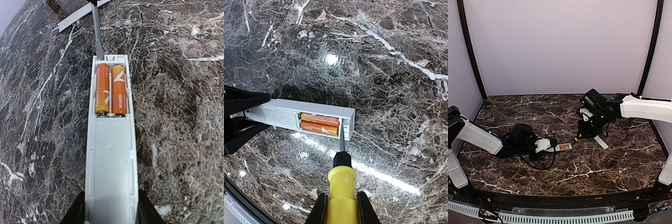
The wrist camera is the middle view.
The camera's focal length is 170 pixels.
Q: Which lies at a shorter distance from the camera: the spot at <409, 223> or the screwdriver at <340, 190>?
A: The screwdriver at <340, 190>.
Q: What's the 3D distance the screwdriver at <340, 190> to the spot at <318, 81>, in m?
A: 0.146m.
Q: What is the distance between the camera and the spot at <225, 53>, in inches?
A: 11.3in.
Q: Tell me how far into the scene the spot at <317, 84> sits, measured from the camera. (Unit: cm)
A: 20.8cm.
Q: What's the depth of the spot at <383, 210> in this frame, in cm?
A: 19.0cm.
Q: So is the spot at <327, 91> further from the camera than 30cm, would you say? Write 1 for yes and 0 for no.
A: 0
